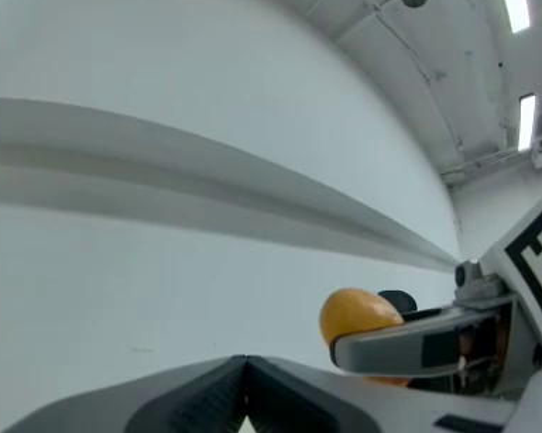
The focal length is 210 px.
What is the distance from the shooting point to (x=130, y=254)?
39.1 cm

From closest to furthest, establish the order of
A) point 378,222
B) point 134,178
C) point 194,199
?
point 134,178 < point 194,199 < point 378,222

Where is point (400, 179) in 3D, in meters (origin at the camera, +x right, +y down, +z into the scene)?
(0.781, -0.240, 1.220)

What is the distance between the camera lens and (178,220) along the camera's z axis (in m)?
0.483

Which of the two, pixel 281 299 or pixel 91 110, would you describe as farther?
pixel 281 299

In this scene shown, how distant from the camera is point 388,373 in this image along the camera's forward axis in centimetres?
10.2

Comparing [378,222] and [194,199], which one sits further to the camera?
[378,222]

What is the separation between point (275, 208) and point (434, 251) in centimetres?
176.9

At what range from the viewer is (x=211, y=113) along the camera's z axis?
1.492ft

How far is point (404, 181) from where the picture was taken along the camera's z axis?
4.215 ft

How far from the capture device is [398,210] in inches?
40.38

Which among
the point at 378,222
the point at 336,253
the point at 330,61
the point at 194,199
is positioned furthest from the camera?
the point at 330,61

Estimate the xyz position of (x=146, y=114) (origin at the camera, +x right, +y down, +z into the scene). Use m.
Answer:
(-0.230, -0.202, 0.355)

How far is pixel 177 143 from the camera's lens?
1.396ft

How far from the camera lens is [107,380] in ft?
0.881

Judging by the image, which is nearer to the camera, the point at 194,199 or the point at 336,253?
the point at 194,199

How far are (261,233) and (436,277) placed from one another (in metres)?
2.159

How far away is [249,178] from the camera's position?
1.929ft

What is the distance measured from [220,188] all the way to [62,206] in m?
0.392

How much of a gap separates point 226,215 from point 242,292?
0.702ft

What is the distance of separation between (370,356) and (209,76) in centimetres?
62.9

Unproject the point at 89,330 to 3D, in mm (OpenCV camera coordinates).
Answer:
(-351, 211, 287)

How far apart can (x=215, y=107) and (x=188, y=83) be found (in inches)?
3.43
